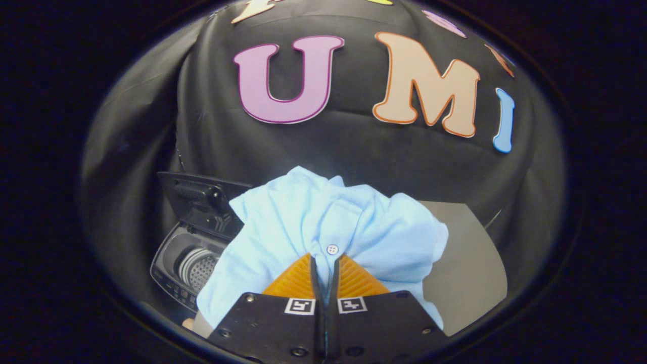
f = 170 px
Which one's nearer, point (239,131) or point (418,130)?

point (418,130)

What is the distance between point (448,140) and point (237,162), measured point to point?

629 mm

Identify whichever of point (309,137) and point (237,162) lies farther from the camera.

point (237,162)

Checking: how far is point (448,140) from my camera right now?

337 mm

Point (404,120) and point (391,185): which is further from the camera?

point (391,185)

